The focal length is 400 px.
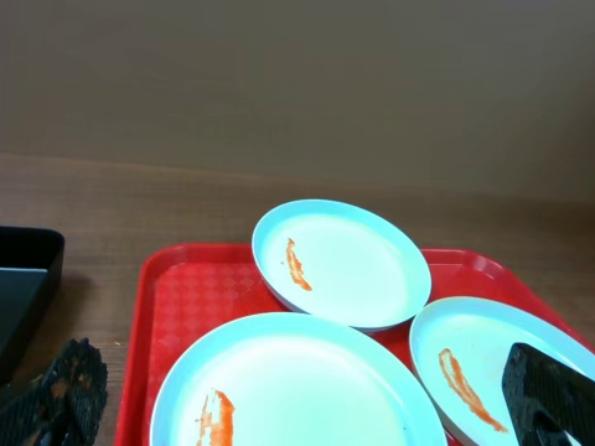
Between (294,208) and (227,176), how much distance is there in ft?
0.589

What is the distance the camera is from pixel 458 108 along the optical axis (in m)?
0.635

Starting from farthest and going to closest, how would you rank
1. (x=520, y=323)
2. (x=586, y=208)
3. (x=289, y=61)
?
(x=586, y=208)
(x=289, y=61)
(x=520, y=323)

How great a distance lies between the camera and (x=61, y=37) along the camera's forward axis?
476 mm

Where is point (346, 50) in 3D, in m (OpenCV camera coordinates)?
(0.068, -0.238, 0.552)

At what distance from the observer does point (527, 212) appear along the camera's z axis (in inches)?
27.21

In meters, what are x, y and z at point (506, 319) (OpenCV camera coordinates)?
(0.204, 0.094, 0.386)

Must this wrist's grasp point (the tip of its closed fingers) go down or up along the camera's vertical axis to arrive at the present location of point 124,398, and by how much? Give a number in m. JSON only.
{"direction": "down", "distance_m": 0.076}

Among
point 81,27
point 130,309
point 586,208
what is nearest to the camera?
point 130,309

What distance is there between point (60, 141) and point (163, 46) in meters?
0.189

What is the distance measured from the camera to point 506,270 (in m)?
0.466

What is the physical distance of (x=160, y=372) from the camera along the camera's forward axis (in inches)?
11.27

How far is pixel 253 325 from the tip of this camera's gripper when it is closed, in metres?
0.227

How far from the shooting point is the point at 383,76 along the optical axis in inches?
22.92

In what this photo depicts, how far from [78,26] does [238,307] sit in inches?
15.18

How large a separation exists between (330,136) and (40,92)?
38.8cm

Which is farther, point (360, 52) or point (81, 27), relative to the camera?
point (360, 52)

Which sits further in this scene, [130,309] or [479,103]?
[479,103]

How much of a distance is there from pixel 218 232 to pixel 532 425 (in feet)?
1.323

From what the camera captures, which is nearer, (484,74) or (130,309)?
(130,309)

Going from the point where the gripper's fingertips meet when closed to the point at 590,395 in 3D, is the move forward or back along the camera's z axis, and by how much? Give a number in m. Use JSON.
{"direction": "back", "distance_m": 0.028}

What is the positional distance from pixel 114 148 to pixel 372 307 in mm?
411

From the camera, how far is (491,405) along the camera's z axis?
30.7 cm

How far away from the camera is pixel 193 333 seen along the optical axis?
12.68 inches

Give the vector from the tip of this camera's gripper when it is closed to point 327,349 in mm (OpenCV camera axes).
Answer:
(23, 67, 225)

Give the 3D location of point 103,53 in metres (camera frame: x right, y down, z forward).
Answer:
(-0.237, -0.207, 0.494)

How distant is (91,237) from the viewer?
0.409m
